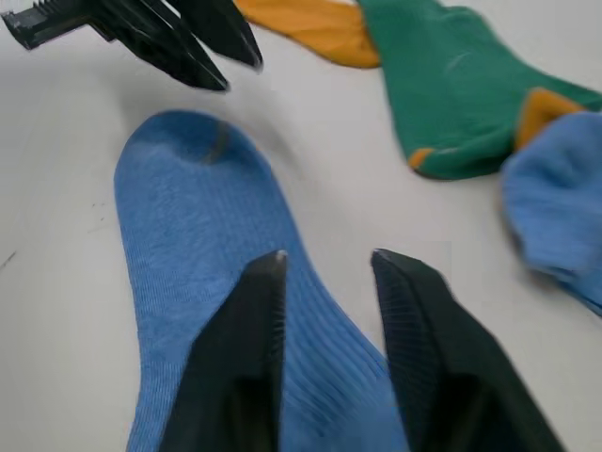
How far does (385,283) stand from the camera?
3.51 inches

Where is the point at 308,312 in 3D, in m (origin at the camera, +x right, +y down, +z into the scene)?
(0.003, 0.034, 0.145)

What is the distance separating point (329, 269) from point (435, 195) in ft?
0.233

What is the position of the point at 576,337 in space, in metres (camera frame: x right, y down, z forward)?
(0.109, 0.044, 0.144)

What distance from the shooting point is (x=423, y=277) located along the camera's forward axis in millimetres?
78

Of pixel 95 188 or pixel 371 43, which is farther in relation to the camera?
pixel 371 43

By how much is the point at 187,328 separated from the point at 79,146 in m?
0.144

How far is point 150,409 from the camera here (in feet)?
0.406

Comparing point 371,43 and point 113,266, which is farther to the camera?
point 371,43

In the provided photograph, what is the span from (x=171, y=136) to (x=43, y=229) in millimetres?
81

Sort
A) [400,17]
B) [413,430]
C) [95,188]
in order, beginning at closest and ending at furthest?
[413,430] → [95,188] → [400,17]

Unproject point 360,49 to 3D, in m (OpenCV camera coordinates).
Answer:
(0.046, -0.133, 0.277)

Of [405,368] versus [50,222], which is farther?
[50,222]

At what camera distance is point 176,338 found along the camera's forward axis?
139 mm

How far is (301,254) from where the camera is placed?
164 mm

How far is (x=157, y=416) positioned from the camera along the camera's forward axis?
0.122 metres

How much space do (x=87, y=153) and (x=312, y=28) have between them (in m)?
0.199

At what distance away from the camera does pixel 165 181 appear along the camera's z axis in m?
0.190

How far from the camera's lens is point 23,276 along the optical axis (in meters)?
0.163

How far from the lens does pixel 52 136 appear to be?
0.223m

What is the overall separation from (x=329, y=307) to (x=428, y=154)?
0.342 ft

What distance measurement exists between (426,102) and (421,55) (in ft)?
0.159

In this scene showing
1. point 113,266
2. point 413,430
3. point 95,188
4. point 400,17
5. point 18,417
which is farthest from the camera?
point 400,17
